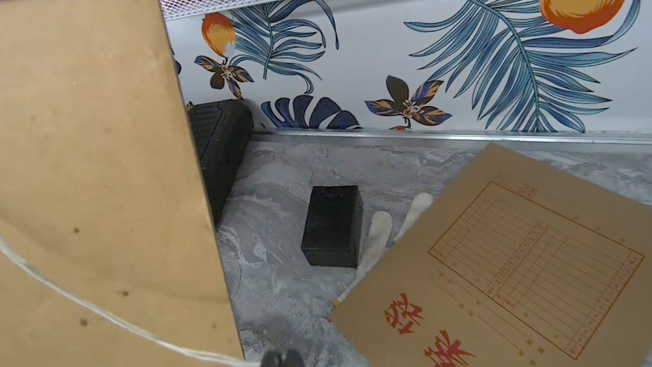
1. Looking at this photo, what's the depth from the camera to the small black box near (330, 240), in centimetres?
48.5 centimetres
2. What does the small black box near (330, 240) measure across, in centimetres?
7.8 centimetres
